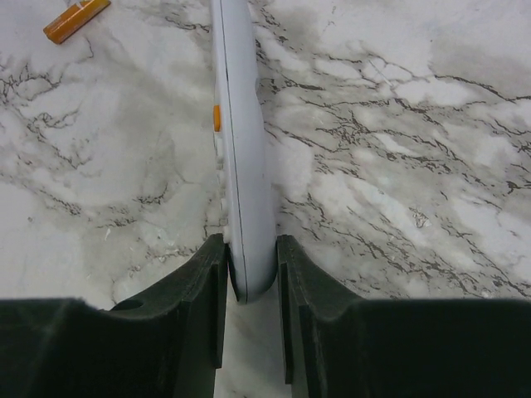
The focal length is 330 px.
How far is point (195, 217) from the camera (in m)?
0.172
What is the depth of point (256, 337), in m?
0.158
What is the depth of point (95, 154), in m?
0.187
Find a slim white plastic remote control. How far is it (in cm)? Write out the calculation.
Pixel: (250, 232)
Edges: (216, 152), (265, 147)
Apparent size = √((265 - 216)² + (152 - 147)²) = 49 px
Real size ≈ 2.0 cm
Depth = focal length · real size / apparent size = 330 · 2.0 / 49 = 13.5 cm
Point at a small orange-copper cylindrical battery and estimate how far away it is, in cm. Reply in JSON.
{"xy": [75, 16], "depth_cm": 19.3}
